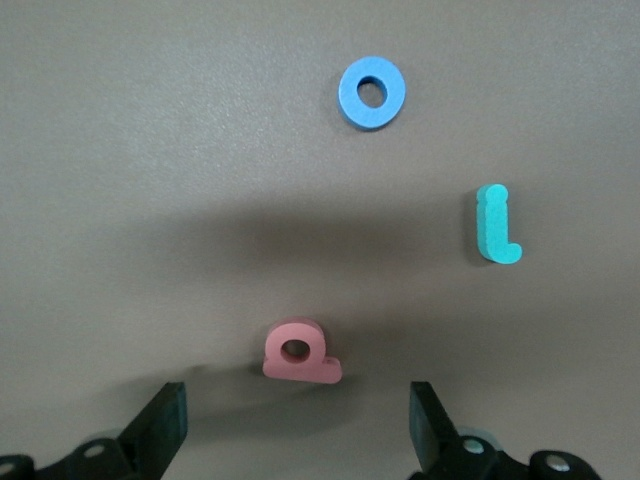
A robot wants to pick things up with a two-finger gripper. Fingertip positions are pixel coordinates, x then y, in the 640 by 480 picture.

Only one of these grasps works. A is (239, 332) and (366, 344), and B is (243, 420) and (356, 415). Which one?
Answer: A

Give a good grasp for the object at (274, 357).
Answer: [[235, 389], [354, 312]]

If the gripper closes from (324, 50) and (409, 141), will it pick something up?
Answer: Yes

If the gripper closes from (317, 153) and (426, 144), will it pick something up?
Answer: No

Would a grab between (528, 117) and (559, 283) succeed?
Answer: No

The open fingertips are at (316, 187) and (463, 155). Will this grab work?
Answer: No

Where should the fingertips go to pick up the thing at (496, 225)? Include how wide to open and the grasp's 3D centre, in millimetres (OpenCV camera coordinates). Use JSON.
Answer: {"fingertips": [[449, 240], [529, 209]], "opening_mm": 36, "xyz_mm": [69, -8, 160]}

